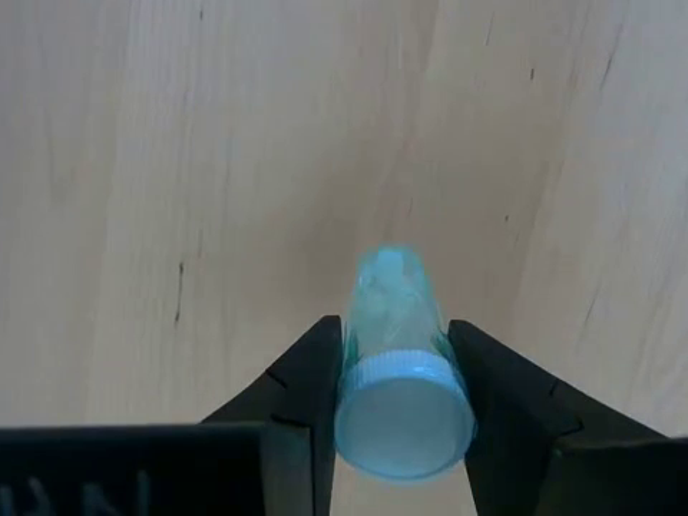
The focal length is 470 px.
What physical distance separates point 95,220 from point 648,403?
20.3cm

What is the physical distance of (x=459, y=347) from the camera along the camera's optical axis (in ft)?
0.307

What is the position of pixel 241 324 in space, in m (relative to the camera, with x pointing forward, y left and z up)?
(0.159, 0.035, -0.023)

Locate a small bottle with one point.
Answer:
(396, 376)

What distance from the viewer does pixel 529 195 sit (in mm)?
151

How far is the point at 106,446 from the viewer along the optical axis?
0.116 ft

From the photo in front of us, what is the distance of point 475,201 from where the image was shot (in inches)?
5.98

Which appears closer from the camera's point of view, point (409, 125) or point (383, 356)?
point (383, 356)

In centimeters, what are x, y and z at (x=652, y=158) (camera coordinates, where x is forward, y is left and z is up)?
(14.9, -10.2, 3.3)

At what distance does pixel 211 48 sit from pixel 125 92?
0.100 feet

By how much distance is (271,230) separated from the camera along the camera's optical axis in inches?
6.06

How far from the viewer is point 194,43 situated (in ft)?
0.474

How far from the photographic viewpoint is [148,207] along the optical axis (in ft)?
0.501

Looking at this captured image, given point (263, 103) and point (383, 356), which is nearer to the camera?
point (383, 356)

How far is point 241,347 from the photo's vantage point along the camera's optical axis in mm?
161

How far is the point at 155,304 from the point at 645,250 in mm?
168

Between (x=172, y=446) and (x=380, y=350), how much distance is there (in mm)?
52
